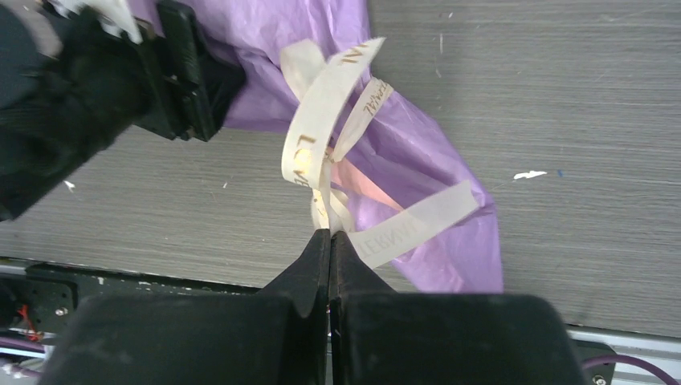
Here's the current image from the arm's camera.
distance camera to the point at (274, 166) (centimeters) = 36.1
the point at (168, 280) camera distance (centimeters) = 40.9
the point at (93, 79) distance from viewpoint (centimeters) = 20.1
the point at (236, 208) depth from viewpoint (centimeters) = 37.6
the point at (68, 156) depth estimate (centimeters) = 19.0
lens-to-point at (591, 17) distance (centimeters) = 29.7
